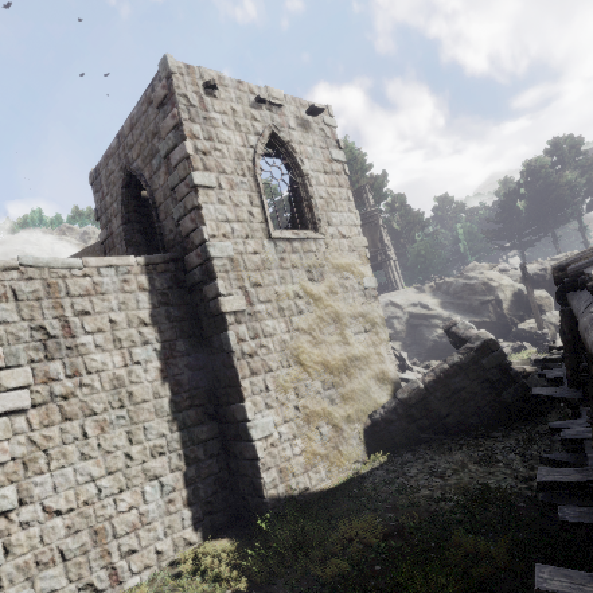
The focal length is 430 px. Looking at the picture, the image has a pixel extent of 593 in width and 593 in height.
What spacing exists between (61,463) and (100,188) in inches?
372

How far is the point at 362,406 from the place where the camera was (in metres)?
12.0

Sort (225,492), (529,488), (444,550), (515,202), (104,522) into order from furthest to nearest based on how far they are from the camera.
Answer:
(515,202) > (225,492) > (529,488) > (104,522) > (444,550)

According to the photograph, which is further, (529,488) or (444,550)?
(529,488)

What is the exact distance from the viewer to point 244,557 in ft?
27.0

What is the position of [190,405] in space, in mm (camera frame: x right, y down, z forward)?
(-2523, 2576, 9794)

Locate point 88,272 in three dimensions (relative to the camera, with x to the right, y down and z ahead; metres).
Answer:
(-4.54, -0.52, 8.96)

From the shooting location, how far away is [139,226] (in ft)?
42.4

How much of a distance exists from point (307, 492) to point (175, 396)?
12.6 ft

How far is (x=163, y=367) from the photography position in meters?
9.58

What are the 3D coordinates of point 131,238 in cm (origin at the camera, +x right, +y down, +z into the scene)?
(-501, -173, 1265)

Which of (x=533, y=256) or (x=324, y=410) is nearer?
(x=324, y=410)

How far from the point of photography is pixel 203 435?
9783 mm

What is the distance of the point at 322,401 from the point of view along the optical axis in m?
11.0

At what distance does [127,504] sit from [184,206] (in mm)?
6760

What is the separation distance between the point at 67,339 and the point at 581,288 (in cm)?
946

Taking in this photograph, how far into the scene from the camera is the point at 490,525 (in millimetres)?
8038

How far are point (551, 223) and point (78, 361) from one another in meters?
48.2

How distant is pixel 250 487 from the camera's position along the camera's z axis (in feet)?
30.9

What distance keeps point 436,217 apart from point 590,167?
32648mm

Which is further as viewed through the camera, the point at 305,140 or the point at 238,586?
the point at 305,140

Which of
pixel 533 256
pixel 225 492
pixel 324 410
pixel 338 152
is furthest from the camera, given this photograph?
pixel 533 256

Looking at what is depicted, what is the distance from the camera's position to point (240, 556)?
27.2 ft
